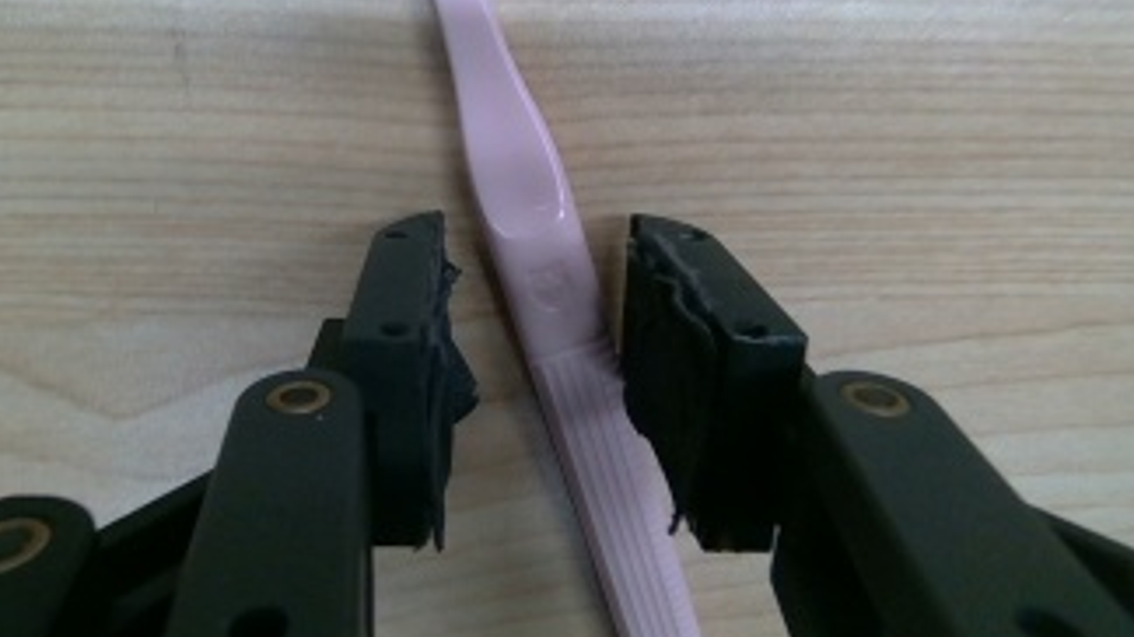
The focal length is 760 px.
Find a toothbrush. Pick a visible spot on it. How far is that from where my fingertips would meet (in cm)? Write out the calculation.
Where the fingertips would meet: pixel (530, 283), depth ≈ 11.2 cm
Toothbrush: pixel (530, 222), depth ≈ 10.3 cm
Ahead = object depth - fingertip depth = 10.3 - 11.2 = -0.9 cm
Right of the fingertips ≈ -0.1 cm
Down from the fingertips ≈ -0.8 cm
Straight-line distance = √(ahead² + right² + down²) = √((-0.9)² + (-0.1)² + (-0.8)²) = 1.2 cm
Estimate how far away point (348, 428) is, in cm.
6.5
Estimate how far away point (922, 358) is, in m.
0.12
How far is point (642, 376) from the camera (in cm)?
8.9
